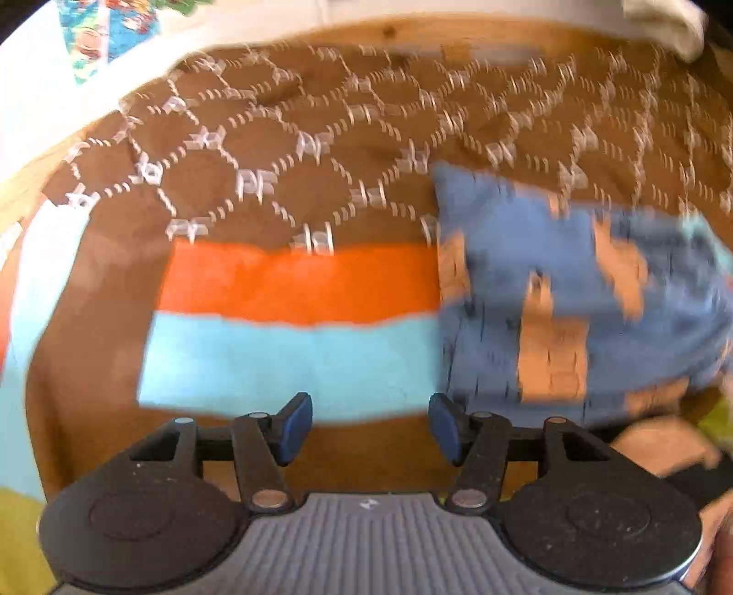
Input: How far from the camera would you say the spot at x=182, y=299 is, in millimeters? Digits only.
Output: 185
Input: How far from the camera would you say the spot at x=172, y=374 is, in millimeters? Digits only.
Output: 152
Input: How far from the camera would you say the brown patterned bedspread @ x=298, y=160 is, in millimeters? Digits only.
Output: 281
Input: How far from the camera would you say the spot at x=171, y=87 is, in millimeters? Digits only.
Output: 271
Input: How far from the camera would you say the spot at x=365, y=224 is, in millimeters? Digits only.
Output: 269
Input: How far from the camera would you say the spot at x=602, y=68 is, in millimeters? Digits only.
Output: 332
